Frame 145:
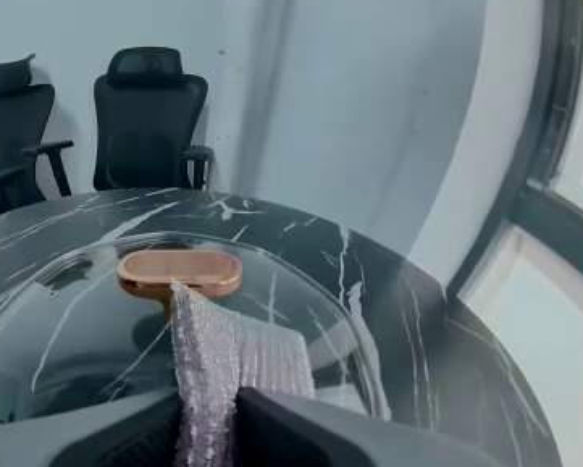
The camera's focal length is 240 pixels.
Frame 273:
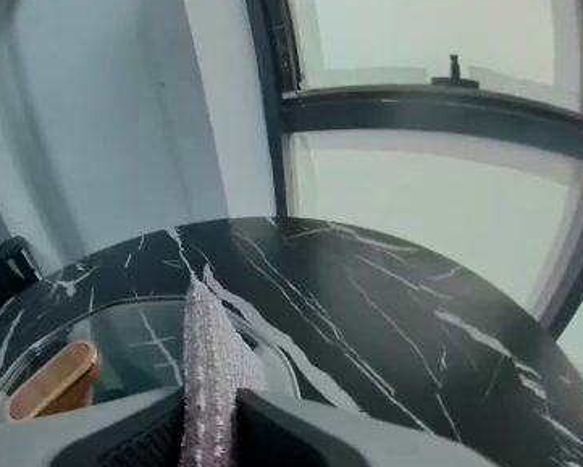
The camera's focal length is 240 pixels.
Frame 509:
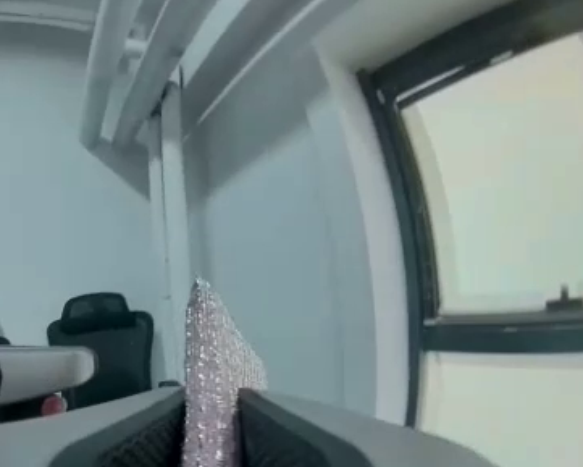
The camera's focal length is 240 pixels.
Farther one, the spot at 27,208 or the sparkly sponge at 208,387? spot at 27,208
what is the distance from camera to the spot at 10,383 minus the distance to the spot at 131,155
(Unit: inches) -46.9
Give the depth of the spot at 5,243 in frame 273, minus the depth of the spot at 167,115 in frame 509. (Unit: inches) -20.6
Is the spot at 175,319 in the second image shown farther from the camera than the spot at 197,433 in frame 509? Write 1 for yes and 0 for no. 1
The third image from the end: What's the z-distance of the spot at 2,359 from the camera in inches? 3.0
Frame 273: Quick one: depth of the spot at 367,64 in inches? 23.5
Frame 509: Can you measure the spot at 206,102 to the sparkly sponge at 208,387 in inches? 51.8
